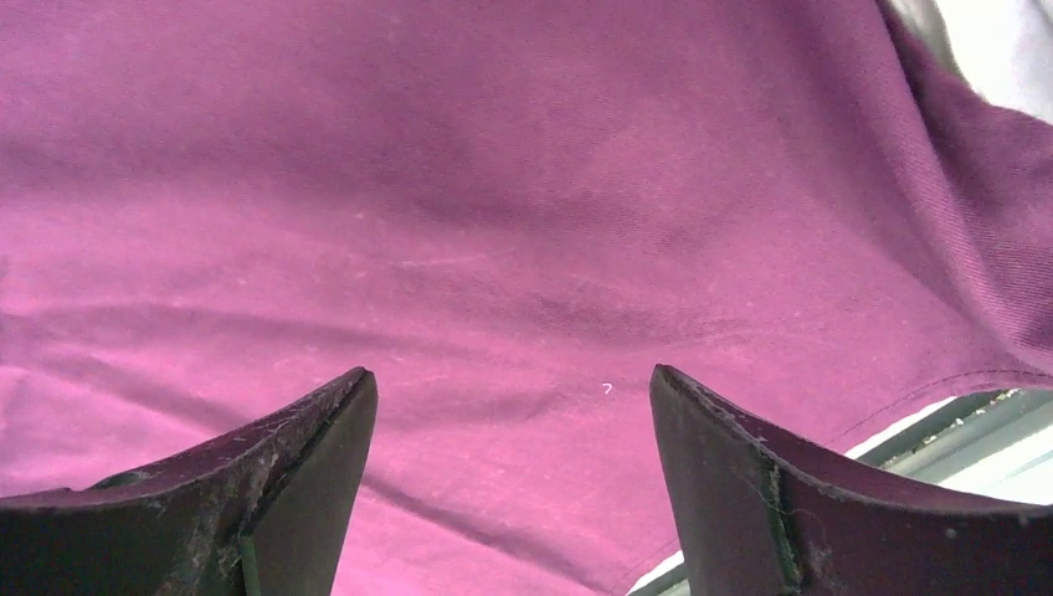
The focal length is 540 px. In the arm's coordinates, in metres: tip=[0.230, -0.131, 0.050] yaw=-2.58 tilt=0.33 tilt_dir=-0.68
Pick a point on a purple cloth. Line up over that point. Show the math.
Purple cloth: pixel (509, 199)
Spot straight below the gripper: (526, 306)
Gap right in the image ~ -0.005 m
Gap up in the image ~ 0.037 m
Image right, in the arm's axes = (cos(yaw), sin(yaw)) = (cos(-2.58), sin(-2.58)) = (-0.846, -0.533)
Image up, in the arm's axes = (-sin(yaw), cos(yaw)) = (0.533, -0.846)
Move = gap right * image right + gap up * image up = -0.005 * (-0.846, -0.533) + 0.037 * (0.533, -0.846) = (0.024, -0.029) m
New position = tip + move = (0.230, -0.131) + (0.024, -0.029) = (0.254, -0.160) m
Distance to move = sqrt(0.024**2 + (-0.029)**2) = 0.038 m
Already lined up (within 0.02 m)? 0.038 >= 0.02, so no
